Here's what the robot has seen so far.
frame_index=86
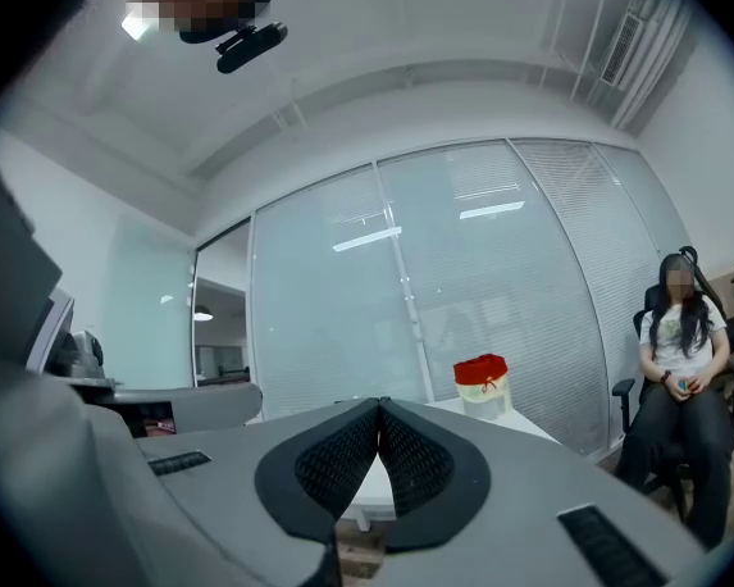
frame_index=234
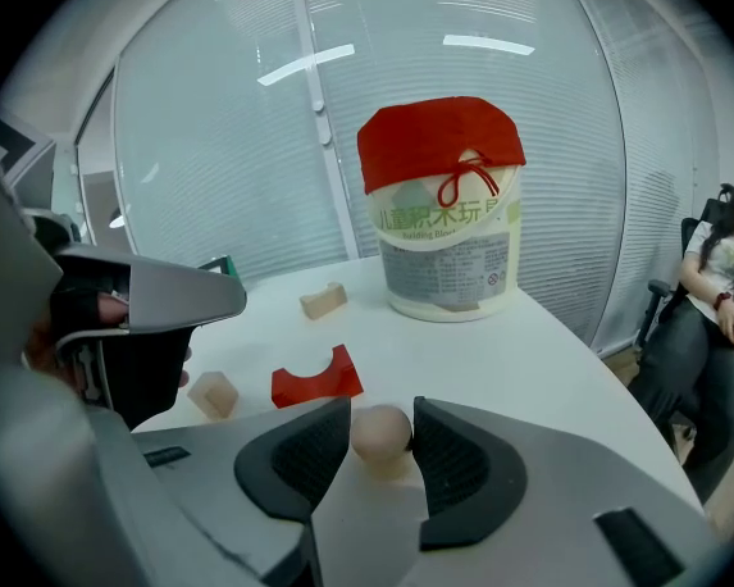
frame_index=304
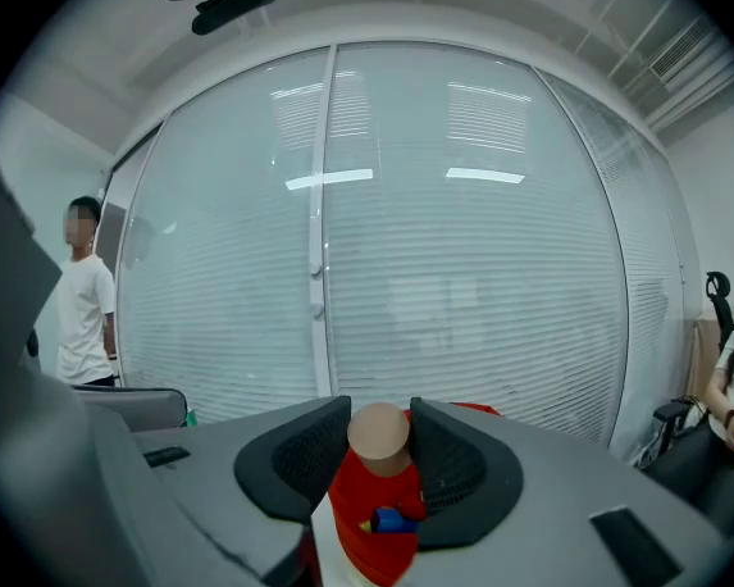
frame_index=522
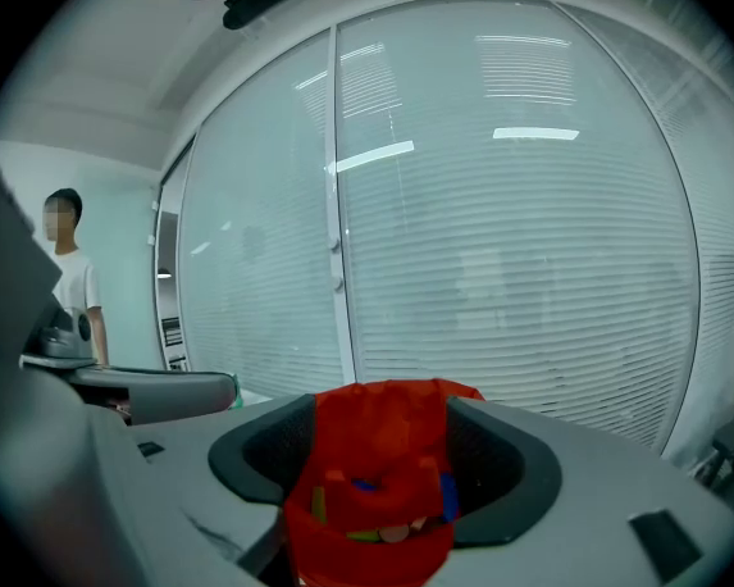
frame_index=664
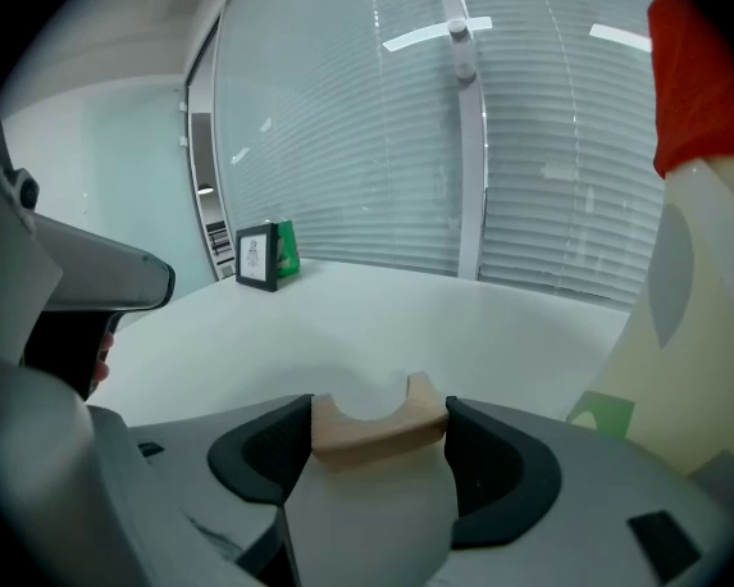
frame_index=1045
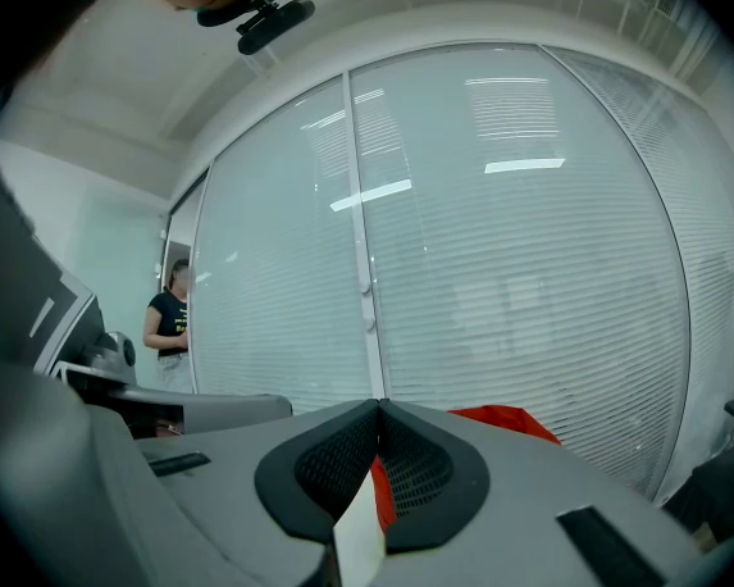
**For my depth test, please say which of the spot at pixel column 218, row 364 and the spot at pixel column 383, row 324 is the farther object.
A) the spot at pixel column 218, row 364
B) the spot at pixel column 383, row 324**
A

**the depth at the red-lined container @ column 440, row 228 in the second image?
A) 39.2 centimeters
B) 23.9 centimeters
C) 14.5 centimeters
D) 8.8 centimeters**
C

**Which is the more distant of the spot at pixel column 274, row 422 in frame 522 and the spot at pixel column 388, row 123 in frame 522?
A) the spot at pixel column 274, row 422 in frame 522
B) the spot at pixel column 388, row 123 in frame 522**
B

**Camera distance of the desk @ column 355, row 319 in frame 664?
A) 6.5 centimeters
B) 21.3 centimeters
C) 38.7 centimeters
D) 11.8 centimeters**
B

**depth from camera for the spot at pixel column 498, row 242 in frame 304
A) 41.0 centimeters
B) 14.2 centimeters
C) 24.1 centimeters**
A

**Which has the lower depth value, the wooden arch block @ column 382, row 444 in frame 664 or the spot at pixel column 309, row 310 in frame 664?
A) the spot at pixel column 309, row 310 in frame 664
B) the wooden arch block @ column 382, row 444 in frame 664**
B

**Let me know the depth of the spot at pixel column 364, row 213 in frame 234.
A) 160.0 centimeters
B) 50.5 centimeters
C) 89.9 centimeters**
B

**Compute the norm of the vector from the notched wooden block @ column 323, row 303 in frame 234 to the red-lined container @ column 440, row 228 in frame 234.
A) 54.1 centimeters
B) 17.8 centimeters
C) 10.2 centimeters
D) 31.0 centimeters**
B

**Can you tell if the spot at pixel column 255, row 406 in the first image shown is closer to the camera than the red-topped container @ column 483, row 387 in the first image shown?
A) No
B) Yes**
B

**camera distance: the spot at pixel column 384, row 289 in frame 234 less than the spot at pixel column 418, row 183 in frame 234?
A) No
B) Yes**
A

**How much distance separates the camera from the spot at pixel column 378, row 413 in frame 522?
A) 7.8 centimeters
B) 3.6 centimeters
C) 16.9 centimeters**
C

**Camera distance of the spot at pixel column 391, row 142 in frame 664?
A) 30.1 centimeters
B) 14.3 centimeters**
A

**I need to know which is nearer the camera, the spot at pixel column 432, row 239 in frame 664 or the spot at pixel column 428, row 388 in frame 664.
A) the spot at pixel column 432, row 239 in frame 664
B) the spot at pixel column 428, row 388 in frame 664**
B

